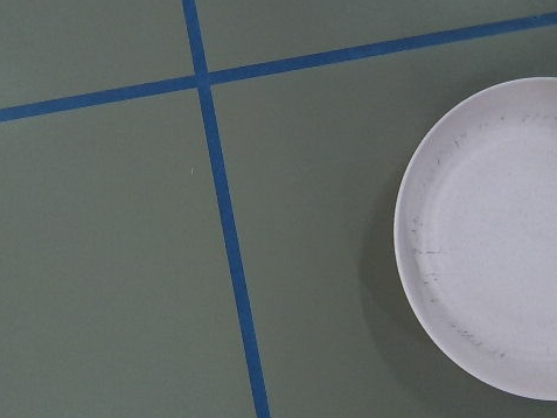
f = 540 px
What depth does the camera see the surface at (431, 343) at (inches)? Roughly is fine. Around 16 inches
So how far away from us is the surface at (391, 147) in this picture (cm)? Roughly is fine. Around 42 centimetres
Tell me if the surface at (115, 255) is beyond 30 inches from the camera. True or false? False
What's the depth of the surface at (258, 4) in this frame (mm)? Around 419 millimetres
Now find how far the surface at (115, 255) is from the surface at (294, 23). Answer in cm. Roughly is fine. Around 22 centimetres
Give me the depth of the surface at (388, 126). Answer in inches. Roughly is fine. Around 17 inches
